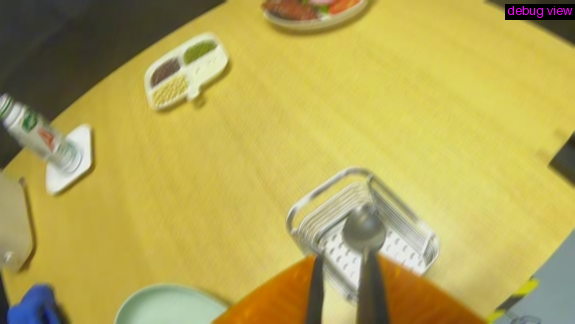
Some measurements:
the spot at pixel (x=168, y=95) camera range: 497 millimetres.
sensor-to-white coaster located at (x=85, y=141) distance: 520 millimetres.
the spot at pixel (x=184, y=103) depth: 495 millimetres.
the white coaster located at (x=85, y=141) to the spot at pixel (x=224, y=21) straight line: 409 millimetres.
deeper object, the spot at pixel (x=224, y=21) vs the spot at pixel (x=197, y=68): The spot at pixel (x=224, y=21).
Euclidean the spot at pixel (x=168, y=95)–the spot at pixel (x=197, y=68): 76 millimetres.
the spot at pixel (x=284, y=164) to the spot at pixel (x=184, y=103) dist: 234 millimetres.
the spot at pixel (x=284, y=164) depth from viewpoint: 363 millimetres.
